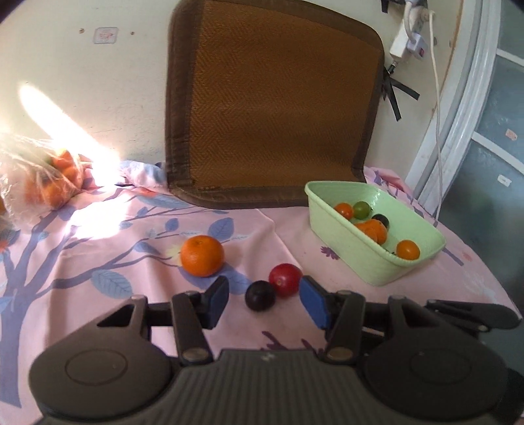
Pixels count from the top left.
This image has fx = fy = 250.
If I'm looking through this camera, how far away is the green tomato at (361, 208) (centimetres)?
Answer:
35.6
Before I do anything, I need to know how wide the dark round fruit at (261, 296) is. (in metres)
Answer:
0.024
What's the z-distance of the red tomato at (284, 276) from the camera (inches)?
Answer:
7.8
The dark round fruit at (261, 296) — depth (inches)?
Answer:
7.0
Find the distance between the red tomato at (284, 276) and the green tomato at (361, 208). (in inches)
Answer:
8.5
